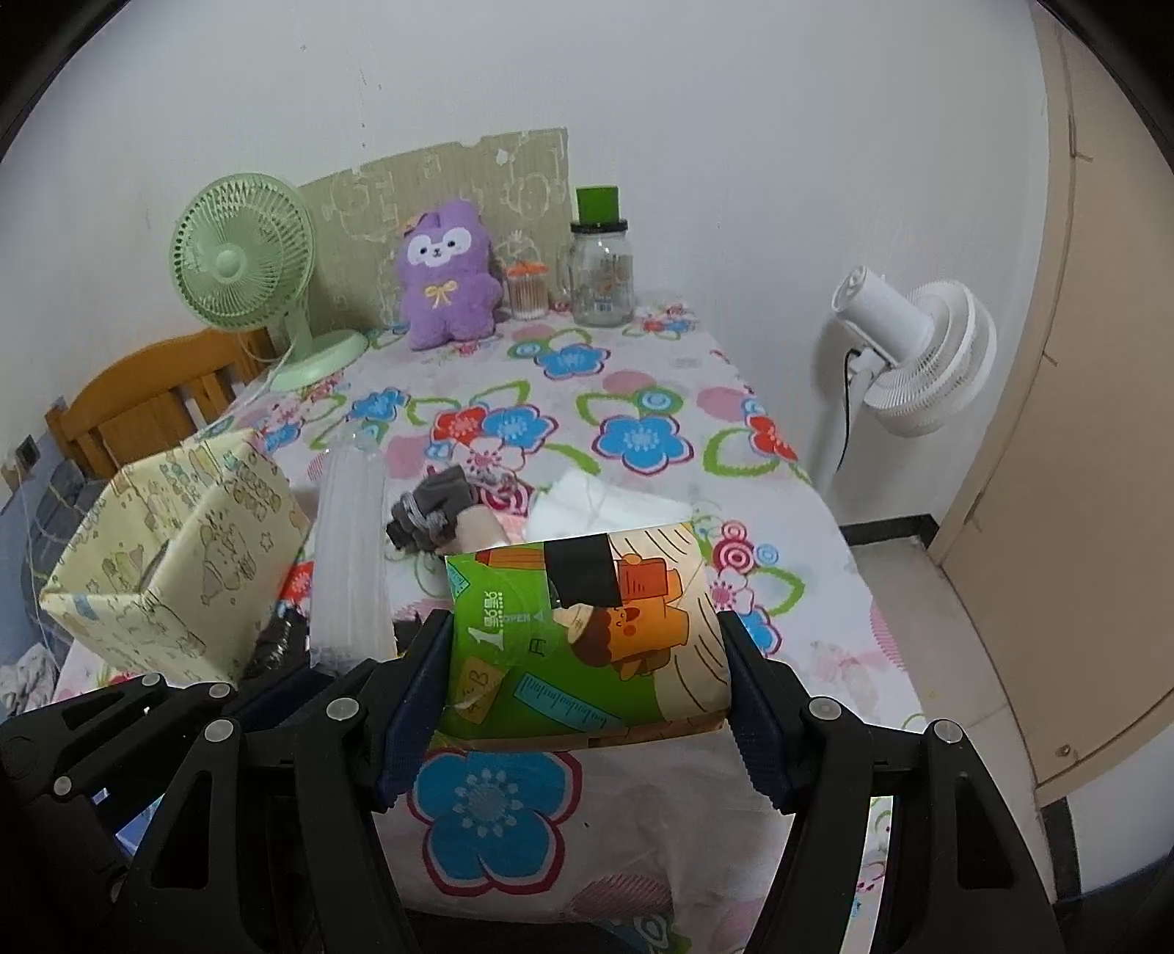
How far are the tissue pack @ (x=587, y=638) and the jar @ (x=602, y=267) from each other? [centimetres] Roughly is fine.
Close to 52 cm.
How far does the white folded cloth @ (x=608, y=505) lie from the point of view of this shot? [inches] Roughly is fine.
About 11 in.
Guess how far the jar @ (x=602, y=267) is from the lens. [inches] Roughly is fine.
I'd say 20 in.
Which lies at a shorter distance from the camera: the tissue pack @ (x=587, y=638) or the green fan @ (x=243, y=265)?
The tissue pack, it seems.
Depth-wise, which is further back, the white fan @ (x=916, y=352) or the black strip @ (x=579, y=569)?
My answer is the white fan.
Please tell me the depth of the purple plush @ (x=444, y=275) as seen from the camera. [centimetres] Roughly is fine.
It's about 51 cm away.
